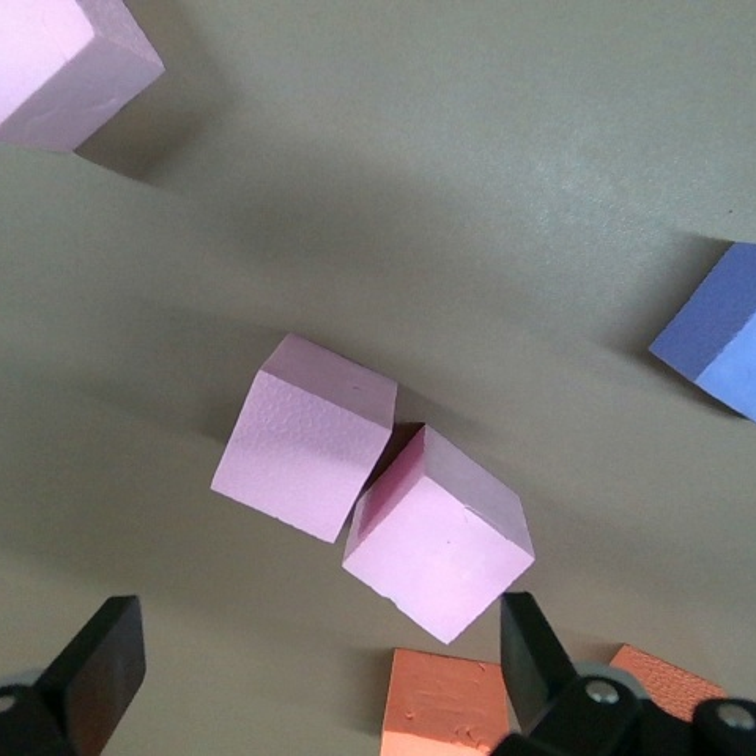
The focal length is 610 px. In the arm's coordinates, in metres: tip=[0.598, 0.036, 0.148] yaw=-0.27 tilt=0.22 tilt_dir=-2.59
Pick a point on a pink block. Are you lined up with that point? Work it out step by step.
Pink block: at (438, 536)
Spot straight below the gripper: (365, 466)
Error right in the picture ~ 0.031 m
Error up in the picture ~ -0.032 m
Picture right, in the arm's axes = (cos(yaw), sin(yaw)) = (cos(-0.27), sin(-0.27)) = (0.964, -0.267)
Picture up, in the arm's axes = (-sin(yaw), cos(yaw)) = (0.267, 0.964)
Move = error right * picture right + error up * picture up = 0.031 * (0.964, -0.267) + (-0.032) * (0.267, 0.964) = (0.021, -0.039) m
Target = tip + move = (0.598, 0.036) + (0.021, -0.039) = (0.619, -0.003) m
Length of the move = sqrt(0.021**2 + (-0.039)**2) = 0.044 m
Lined up (within 0.02 m)? 0.044 >= 0.02, so no
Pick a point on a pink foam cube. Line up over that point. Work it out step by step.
Pink foam cube: at (315, 424)
Spot straight below the gripper: (365, 466)
Error right in the picture ~ -0.020 m
Error up in the picture ~ 0.018 m
Picture right, in the arm's axes = (cos(yaw), sin(yaw)) = (cos(-0.27), sin(-0.27)) = (0.964, -0.267)
Picture up, in the arm's axes = (-sin(yaw), cos(yaw)) = (0.267, 0.964)
Move = error right * picture right + error up * picture up = -0.020 * (0.964, -0.267) + 0.018 * (0.267, 0.964) = (-0.014, 0.023) m
Target = tip + move = (0.598, 0.036) + (-0.014, 0.023) = (0.584, 0.059) m
Length of the move = sqrt((-0.014)**2 + 0.023**2) = 0.027 m
Lined up already (within 0.02 m)? 0.027 >= 0.02, so no
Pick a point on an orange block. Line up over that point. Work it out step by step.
Orange block: at (444, 700)
Spot straight below the gripper: (365, 466)
Error right in the picture ~ 0.036 m
Error up in the picture ~ -0.144 m
Picture right, in the arm's axes = (cos(yaw), sin(yaw)) = (cos(-0.27), sin(-0.27)) = (0.964, -0.267)
Picture up, in the arm's axes = (-sin(yaw), cos(yaw)) = (0.267, 0.964)
Move = error right * picture right + error up * picture up = 0.036 * (0.964, -0.267) + (-0.144) * (0.267, 0.964) = (-0.004, -0.148) m
Target = tip + move = (0.598, 0.036) + (-0.004, -0.148) = (0.594, -0.112) m
Length of the move = sqrt((-0.004)**2 + (-0.148)**2) = 0.148 m
Lined up already (within 0.02 m)? 0.148 >= 0.02, so no
